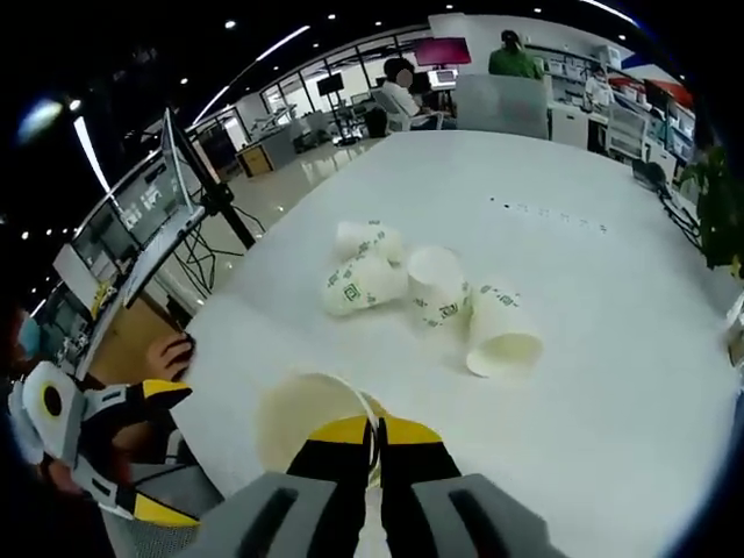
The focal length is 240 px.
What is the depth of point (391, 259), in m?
0.333
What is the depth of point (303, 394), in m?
0.128
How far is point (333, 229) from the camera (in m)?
0.458
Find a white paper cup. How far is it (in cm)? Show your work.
Position in the image: (357, 238)
Endpoints: (336, 239), (402, 243)
Apparent size = √((402 − 336)² + (243 − 239)²) = 66 px
Real size ≈ 9.0 cm
Distance from the camera = focal length × real size ÷ apparent size = 240 × 9.0 ÷ 66 = 32.7 cm
